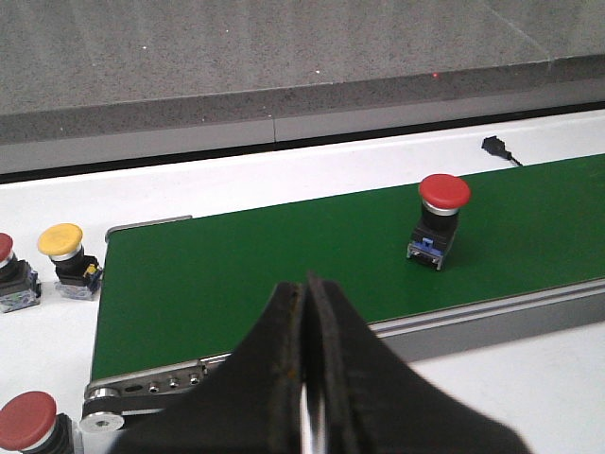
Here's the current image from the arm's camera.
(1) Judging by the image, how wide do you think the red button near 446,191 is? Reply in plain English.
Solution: roughly 36 mm
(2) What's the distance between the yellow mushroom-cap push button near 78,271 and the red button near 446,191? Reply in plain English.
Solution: The distance is about 337 mm.
